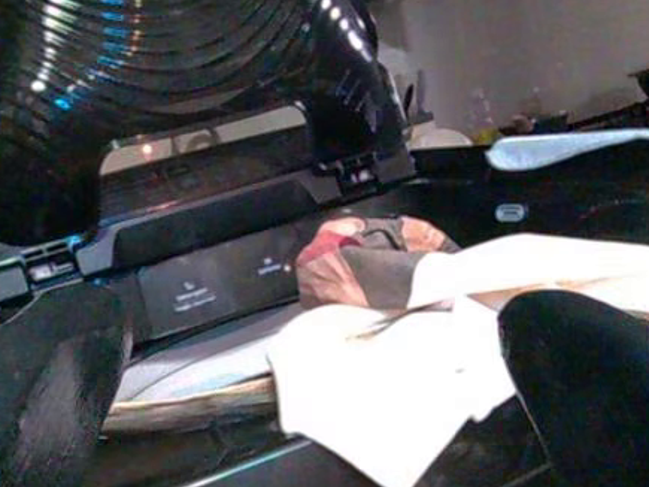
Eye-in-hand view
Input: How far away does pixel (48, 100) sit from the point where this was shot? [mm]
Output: 540 mm
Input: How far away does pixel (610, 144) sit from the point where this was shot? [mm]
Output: 489 mm
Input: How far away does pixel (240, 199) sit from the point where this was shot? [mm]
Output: 670 mm
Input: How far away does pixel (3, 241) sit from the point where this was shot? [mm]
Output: 560 mm
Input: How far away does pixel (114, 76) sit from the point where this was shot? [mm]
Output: 557 mm
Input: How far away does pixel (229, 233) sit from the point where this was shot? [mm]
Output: 674 mm
